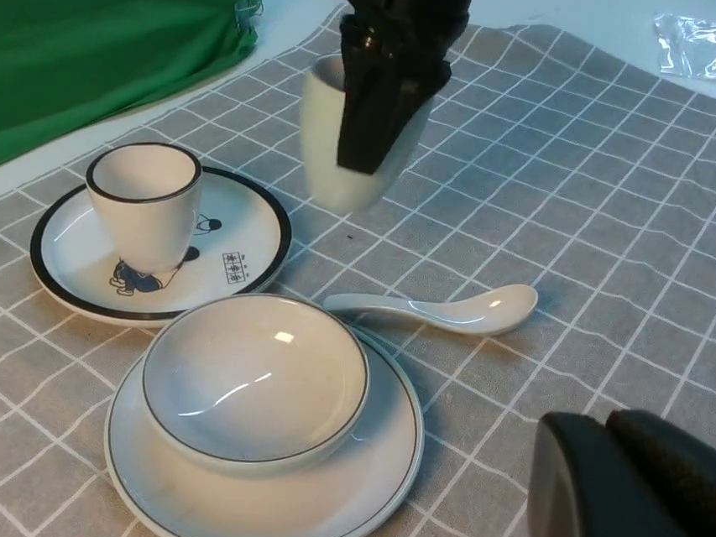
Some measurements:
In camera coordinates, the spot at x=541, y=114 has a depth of 79 cm.
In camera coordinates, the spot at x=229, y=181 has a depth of 62 cm.
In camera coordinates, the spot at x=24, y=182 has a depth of 64 cm.
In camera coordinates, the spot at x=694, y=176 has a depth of 71 cm.
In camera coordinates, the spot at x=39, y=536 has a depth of 39 cm.
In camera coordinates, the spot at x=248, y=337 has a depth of 46 cm.
